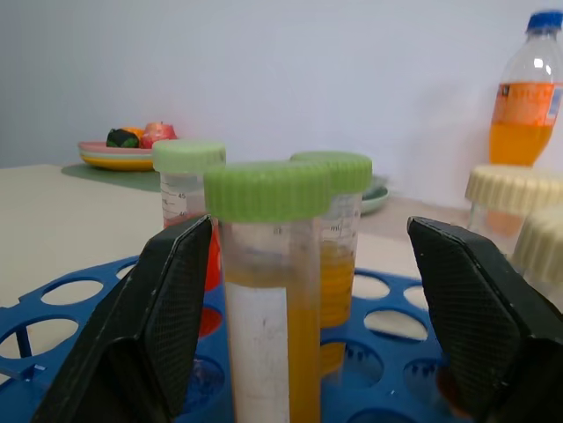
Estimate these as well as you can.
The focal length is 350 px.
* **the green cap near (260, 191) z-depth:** 7.1 centimeters
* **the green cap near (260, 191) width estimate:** 1.3 centimeters
